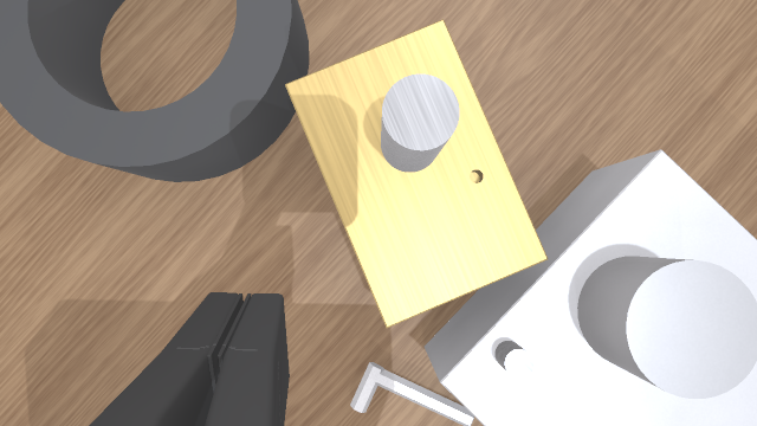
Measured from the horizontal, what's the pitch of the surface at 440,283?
Approximately 0°.
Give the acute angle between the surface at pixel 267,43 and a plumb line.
Approximately 90°.
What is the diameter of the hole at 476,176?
Approximately 0.4 centimeters.
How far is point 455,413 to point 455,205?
Approximately 10.3 centimeters.
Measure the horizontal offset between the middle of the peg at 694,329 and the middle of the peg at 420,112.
Approximately 9.4 centimeters.
